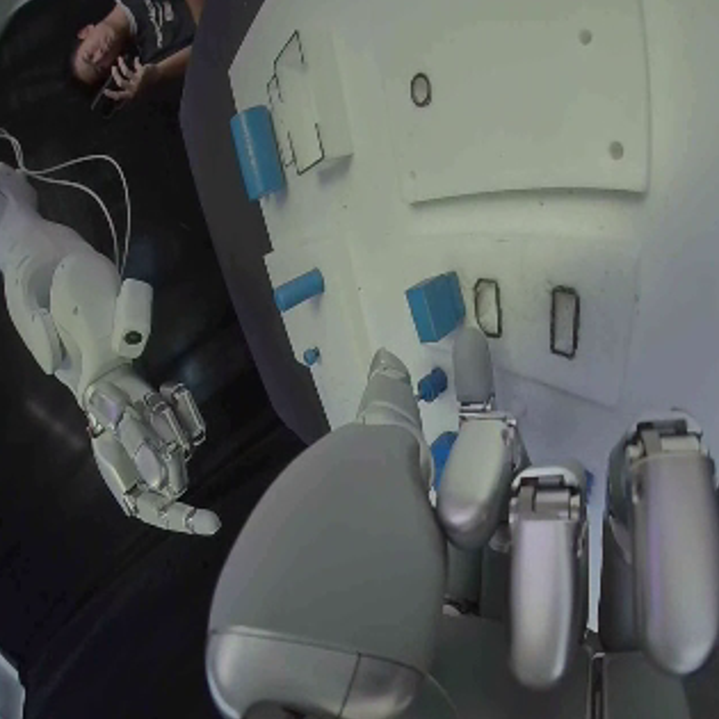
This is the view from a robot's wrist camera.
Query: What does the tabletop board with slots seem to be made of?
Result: White plastic
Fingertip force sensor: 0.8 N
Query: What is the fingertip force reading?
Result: The fingertip force reading is 0.8 N.
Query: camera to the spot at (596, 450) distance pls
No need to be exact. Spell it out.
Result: one hundred fourteen millimetres
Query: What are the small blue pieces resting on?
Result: A white work surface
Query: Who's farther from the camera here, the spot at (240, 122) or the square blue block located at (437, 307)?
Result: the spot at (240, 122)
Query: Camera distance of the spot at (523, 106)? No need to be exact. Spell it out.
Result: eighty-nine millimetres
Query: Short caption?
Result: Robot hand reaching over blue parts
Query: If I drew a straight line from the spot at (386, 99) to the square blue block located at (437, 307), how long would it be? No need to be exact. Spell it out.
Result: eighty-seven millimetres
